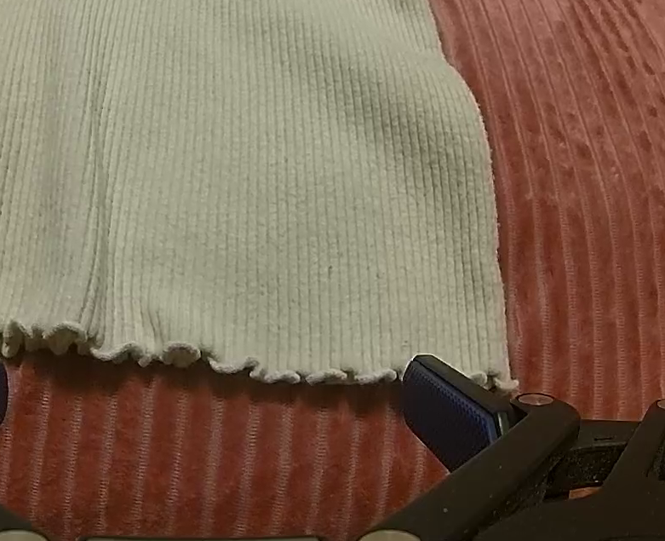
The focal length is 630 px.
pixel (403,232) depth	23.7 cm
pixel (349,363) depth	21.8 cm
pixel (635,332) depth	24.9 cm
